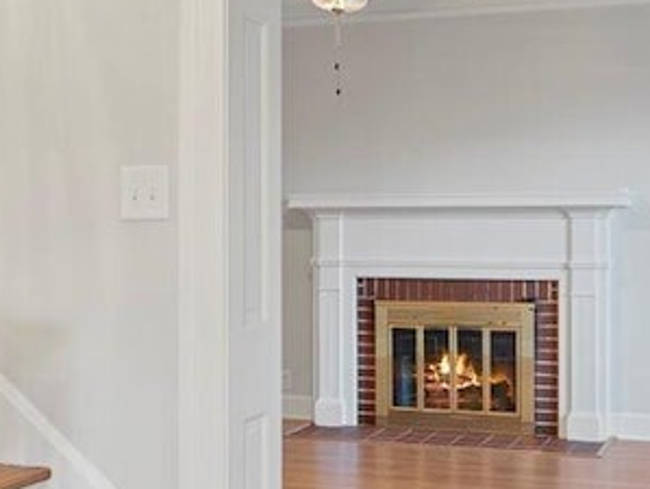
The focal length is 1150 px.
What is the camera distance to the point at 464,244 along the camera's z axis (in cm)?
648

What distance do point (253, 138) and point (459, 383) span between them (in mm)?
4012

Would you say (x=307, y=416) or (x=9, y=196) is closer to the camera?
(x=9, y=196)

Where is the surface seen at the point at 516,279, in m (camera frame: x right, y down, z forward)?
(1.07, 0.20, 6.41)

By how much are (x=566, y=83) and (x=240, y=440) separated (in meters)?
4.24

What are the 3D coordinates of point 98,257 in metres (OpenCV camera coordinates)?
(-0.55, 0.03, 2.78)

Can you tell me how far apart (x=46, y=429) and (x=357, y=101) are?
14.4 ft

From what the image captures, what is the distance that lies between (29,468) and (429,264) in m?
3.96

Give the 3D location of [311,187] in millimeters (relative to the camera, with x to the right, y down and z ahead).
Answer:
(-79, -347, 7057)

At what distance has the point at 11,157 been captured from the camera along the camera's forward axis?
113 inches

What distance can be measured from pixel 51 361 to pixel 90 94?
67 cm

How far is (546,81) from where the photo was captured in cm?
646

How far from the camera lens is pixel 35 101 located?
2.84 m

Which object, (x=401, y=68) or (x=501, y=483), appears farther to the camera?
(x=401, y=68)

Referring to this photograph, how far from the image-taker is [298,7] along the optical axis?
22.7 ft

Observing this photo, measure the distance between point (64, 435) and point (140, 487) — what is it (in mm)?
243

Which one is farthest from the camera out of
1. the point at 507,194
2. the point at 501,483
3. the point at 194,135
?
the point at 507,194

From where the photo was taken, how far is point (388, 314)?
21.9ft

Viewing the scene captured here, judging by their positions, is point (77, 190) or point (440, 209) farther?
point (440, 209)

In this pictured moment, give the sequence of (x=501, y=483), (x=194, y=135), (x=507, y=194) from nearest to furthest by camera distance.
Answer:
(x=194, y=135) → (x=501, y=483) → (x=507, y=194)

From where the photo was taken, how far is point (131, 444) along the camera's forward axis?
2.77 m

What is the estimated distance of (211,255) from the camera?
2649 mm

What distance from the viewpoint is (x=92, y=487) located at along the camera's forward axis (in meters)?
2.81
